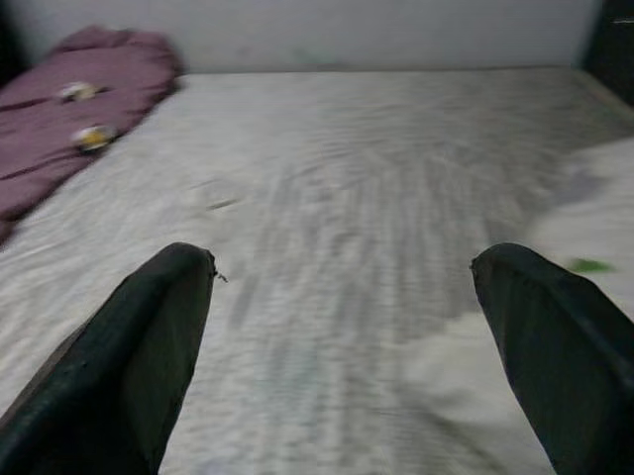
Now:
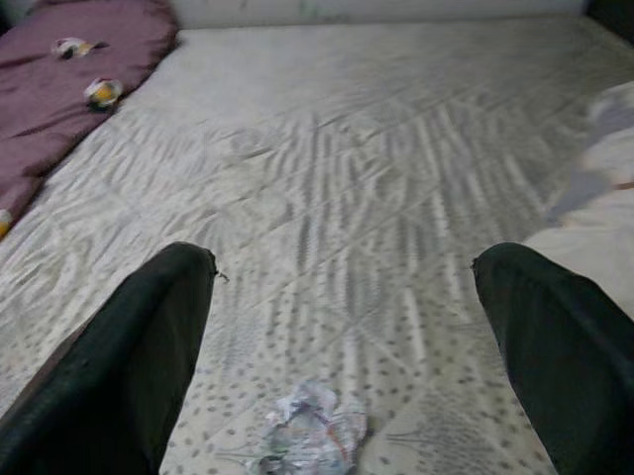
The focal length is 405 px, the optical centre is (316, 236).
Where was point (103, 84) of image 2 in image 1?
[93, 129]
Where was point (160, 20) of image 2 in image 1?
[160, 66]
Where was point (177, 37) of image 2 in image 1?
[176, 82]
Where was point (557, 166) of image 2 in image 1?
[523, 230]
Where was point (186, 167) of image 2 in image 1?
[154, 216]
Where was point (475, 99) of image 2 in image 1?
[454, 154]
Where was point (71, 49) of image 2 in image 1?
[75, 93]
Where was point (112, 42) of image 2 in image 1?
[115, 86]
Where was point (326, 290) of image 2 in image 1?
[256, 358]
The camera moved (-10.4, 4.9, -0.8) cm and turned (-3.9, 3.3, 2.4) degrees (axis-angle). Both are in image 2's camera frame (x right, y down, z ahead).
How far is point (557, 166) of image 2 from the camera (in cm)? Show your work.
In image 1: (523, 230)
Lens distortion: small
Corrected for the turn = (523, 230) rotated by (3.9, -3.3, -2.4) degrees = (494, 195)
Parallax in x = 494 − 557 = -63 px
Pixels from centre = 494 − 316 = 178 px
Depth = (focal length × move right − pixels from centre × move ahead) ÷ parallax = (405 × (-10.4) − 178 × (-0.8)) ÷ (-63) = (-4212 − (-142.4)) ÷ (-63) = -4069.6 ÷ (-63) = 64.6 cm
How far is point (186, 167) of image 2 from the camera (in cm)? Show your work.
In image 1: (154, 216)
Lens distortion: small
Corrected for the turn = (154, 216) rotated by (3.9, -3.3, -2.4) degrees = (124, 195)
Parallax in x = 124 − 186 = -62 px
Pixels from centre = 124 − 316 = -192 px
Depth = (focal length × move right − pixels from centre × move ahead) ÷ parallax = (405 × (-10.4) − (-192) × (-0.8)) ÷ (-62) = (-4212 − 153.6) ÷ (-62) = -4365.6 ÷ (-62) = 70.4 cm
